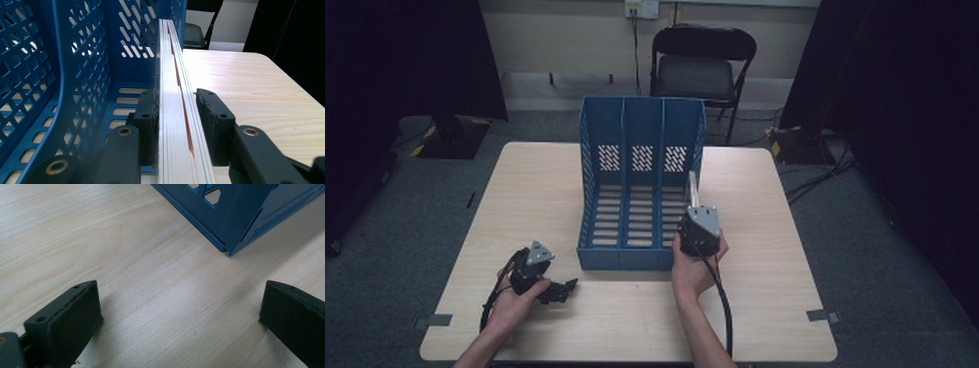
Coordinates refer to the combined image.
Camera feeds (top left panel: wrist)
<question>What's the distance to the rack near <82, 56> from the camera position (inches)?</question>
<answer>Approximately 6.2 in.</answer>
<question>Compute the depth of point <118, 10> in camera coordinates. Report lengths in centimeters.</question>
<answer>Approximately 22.6 cm.</answer>
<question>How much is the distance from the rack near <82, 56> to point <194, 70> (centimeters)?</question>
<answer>Approximately 24.2 cm.</answer>
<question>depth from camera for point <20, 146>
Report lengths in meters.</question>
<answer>Approximately 0.196 m.</answer>
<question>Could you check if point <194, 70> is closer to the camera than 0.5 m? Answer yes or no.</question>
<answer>Yes.</answer>
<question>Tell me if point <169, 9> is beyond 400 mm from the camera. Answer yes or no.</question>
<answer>No.</answer>
